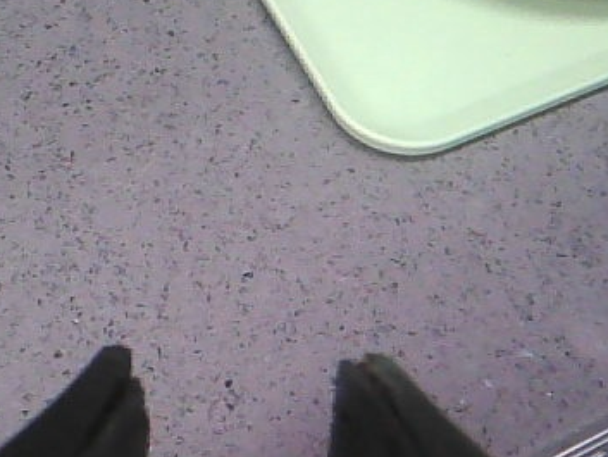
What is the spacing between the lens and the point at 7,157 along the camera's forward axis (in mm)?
325

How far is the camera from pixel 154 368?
28.7cm

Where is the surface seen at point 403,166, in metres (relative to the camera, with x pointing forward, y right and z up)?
(0.332, 0.039, 0.024)

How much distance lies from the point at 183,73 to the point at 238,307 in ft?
0.355

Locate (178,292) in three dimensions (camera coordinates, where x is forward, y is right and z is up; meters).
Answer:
(0.301, -0.045, -0.023)

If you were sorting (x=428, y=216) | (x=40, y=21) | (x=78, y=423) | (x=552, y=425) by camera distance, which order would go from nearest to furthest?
(x=78, y=423) < (x=552, y=425) < (x=428, y=216) < (x=40, y=21)

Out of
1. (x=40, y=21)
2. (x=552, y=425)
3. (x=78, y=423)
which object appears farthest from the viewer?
(x=40, y=21)

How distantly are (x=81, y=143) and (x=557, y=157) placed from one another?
0.187m

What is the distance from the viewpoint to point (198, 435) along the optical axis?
0.277 metres

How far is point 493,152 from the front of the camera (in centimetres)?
33.7

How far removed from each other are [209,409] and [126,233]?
74mm

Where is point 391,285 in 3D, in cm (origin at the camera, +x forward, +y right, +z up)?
(30.7, 3.2, -2.0)

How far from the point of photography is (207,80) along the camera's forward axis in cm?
34.8

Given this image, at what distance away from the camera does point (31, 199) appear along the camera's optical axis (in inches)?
12.45

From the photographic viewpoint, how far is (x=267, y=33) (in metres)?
0.360

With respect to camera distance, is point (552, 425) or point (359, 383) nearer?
point (359, 383)

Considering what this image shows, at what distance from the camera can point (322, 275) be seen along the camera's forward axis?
0.308 meters

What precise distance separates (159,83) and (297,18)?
66 mm

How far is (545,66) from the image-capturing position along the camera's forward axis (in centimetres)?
35.7

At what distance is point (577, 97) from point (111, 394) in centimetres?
29.5

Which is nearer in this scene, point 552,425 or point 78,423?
point 78,423

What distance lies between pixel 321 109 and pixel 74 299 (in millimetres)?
124

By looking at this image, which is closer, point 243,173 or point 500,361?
point 500,361
